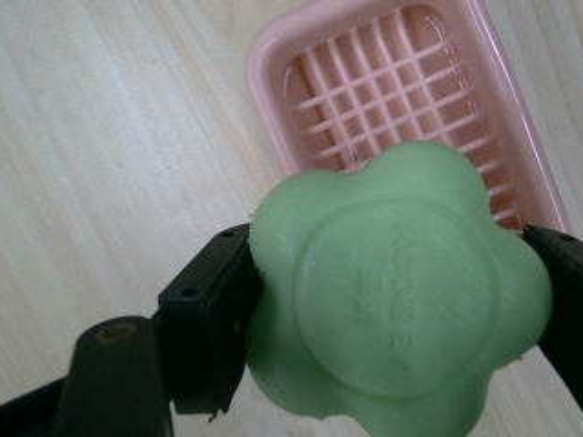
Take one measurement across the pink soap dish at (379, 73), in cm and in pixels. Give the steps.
Physical span ≈ 9.0 cm
Opposite edges: (261, 115), (527, 115)
Span in the image = 527 - 261 = 266 px
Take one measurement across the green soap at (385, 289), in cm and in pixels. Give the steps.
Physical span ≈ 5.4 cm
Opposite edges: (265, 289), (549, 289)
Span in the image = 549 - 265 = 284 px
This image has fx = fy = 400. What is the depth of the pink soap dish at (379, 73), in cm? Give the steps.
Distance = focal length · physical span / span in the image = 400 · 9.0 / 266 = 13.5 cm
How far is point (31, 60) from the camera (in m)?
0.162
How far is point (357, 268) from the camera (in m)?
0.068
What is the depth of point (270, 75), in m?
0.132
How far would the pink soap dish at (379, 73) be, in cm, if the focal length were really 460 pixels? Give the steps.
Distance = focal length · physical span / span in the image = 460 · 9.0 / 266 = 15.6 cm
